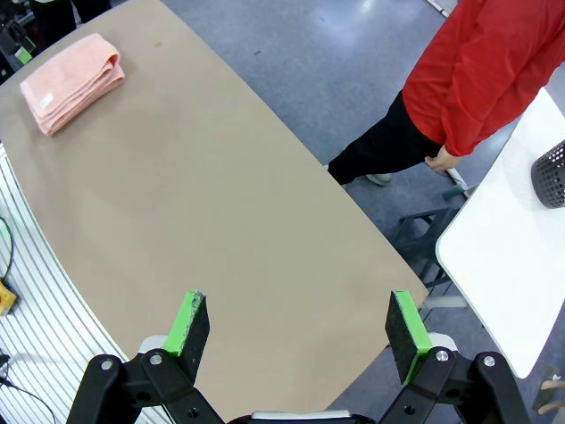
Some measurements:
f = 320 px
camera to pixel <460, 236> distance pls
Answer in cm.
Roughly 79 cm from the viewpoint.
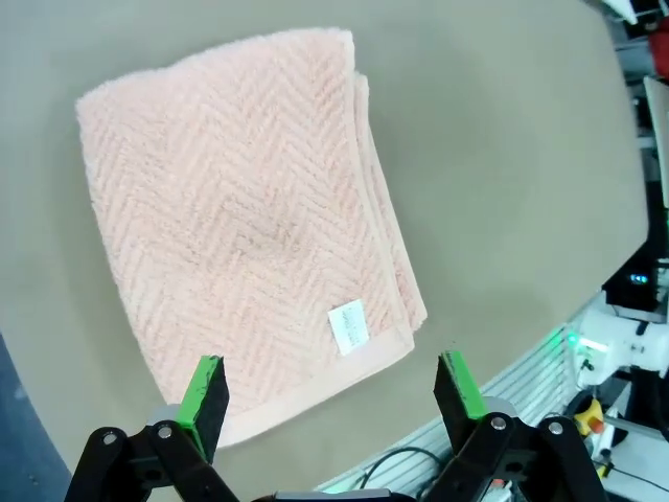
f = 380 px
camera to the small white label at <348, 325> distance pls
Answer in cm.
Roughly 27 cm from the viewpoint.
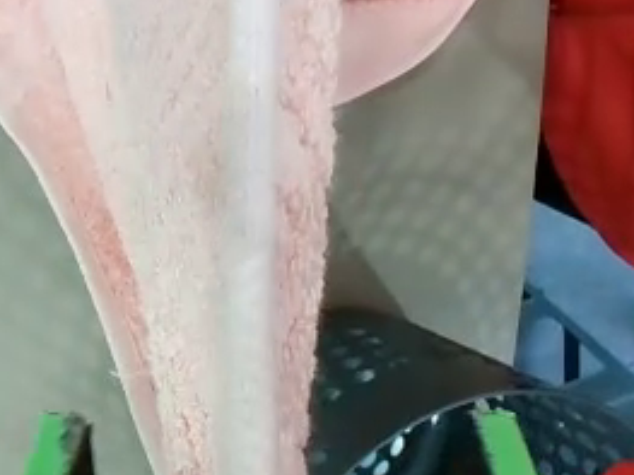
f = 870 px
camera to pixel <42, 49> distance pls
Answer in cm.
Roughly 38 cm from the viewpoint.
